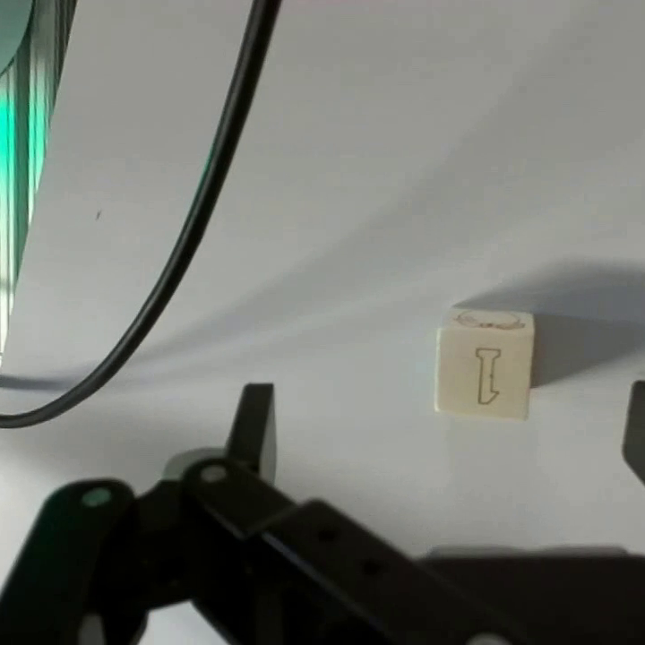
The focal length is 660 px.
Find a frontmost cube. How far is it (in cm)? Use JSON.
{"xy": [484, 370], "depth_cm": 21.4}
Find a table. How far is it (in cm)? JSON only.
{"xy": [380, 99], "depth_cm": 23.0}
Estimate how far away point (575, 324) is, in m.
0.23
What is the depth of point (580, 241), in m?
0.23
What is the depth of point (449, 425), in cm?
25.6
